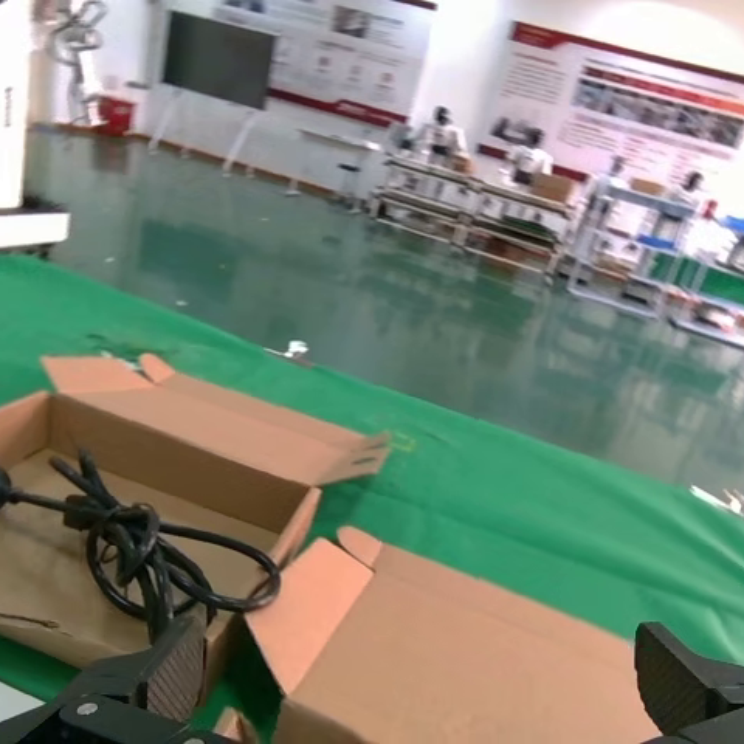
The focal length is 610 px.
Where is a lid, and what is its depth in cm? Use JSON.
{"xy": [253, 433], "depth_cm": 61.6}
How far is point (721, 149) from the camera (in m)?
5.775
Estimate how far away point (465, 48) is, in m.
6.007
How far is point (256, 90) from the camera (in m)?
6.347
